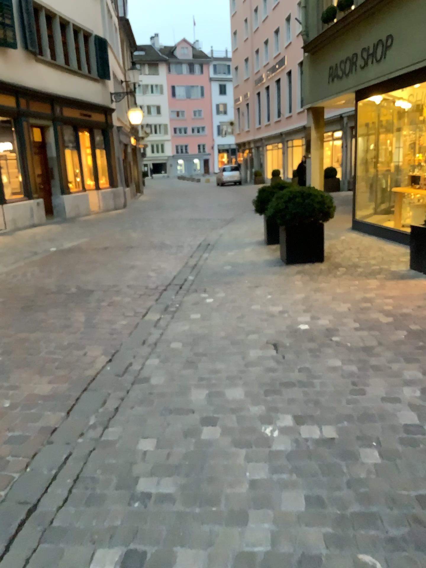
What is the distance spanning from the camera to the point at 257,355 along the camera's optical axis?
328cm

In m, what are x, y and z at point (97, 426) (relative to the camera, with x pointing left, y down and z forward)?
(0.60, 0.77, 2.47)

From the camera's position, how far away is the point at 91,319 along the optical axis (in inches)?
165

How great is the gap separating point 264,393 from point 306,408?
293mm

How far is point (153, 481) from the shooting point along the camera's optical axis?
6.57 ft

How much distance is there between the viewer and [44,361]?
10.9 ft

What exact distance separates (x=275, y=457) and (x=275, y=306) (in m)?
2.30

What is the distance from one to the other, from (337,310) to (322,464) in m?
2.18

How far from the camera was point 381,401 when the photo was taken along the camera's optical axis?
2525mm

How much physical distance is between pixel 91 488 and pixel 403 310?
9.58 feet

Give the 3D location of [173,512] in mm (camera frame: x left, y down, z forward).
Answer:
(149, 900, 1816)

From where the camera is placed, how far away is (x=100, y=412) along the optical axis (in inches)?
103

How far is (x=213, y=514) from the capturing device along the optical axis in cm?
179

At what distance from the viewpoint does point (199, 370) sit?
309 cm

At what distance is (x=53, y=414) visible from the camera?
103 inches

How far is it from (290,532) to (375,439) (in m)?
0.72

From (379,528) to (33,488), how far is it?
1.39 meters

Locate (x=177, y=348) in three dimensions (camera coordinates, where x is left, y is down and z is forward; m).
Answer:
(0.25, 0.52, 3.50)
